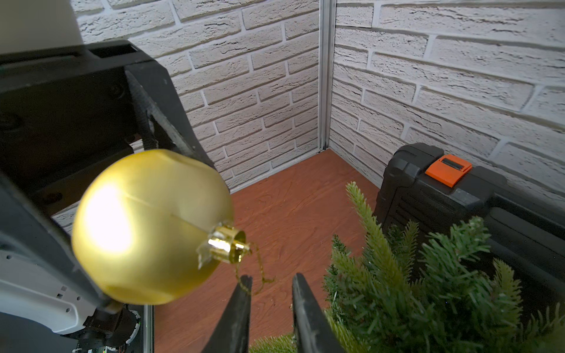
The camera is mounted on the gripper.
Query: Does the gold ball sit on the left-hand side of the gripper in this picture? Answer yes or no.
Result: yes
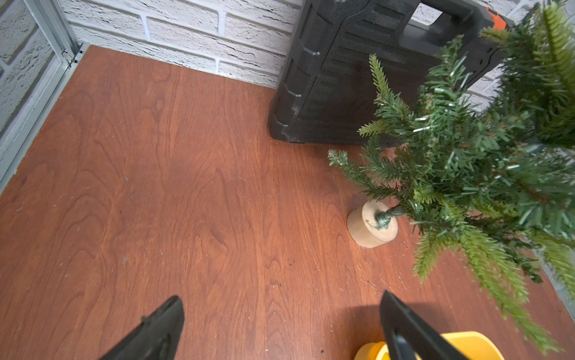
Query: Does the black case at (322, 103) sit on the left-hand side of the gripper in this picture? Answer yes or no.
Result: no
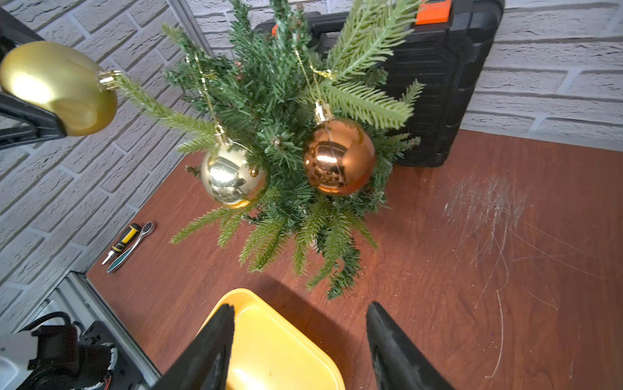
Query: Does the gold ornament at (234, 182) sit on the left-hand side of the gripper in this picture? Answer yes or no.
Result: yes
